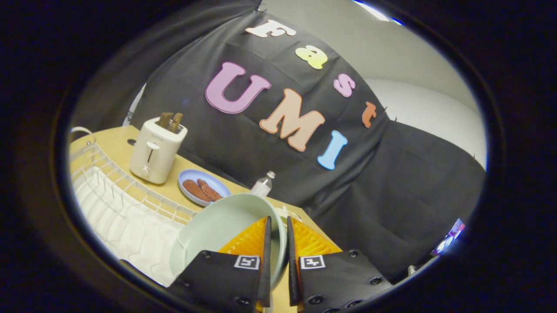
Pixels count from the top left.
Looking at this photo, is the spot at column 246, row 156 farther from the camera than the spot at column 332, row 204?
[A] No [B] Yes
[A]
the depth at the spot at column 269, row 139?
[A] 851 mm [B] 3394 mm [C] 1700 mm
[A]
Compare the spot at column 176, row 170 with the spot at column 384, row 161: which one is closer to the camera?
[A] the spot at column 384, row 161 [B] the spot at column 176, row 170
[B]
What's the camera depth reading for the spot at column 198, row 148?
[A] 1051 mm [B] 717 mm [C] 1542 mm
[B]
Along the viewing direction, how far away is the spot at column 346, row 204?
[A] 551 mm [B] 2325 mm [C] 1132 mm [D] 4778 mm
[C]
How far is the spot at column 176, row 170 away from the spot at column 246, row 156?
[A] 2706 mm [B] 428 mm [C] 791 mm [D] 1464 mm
[B]
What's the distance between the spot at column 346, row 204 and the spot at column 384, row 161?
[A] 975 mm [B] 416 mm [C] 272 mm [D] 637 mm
[D]
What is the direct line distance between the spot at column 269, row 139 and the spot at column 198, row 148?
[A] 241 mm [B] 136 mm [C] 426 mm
[C]
